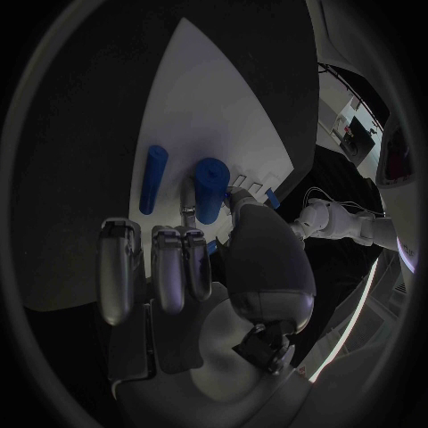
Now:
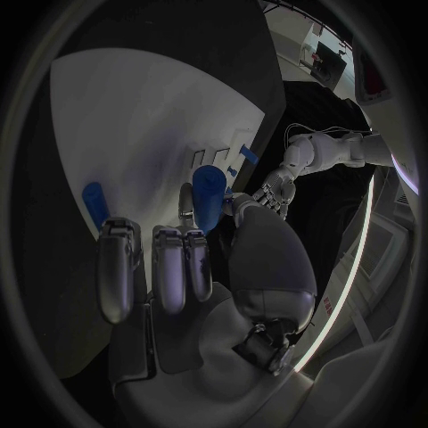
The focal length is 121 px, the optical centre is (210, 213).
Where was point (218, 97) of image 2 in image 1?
[268, 140]
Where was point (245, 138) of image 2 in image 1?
[273, 183]
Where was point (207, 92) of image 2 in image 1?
[263, 132]
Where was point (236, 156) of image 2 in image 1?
[262, 194]
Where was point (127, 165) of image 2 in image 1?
[194, 152]
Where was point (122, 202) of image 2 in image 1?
[173, 180]
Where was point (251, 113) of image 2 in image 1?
[283, 164]
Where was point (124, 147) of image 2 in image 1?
[199, 137]
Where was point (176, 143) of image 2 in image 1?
[230, 159]
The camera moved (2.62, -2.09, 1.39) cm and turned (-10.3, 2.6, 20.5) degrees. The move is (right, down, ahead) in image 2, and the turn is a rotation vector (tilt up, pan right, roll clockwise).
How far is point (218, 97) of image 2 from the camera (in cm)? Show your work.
In image 1: (268, 140)
Lens distortion: too large to triangulate
Depth ≈ 11.0 cm
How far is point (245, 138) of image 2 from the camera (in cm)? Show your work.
In image 1: (273, 183)
Lens distortion: too large to triangulate
Depth ≈ 25.2 cm
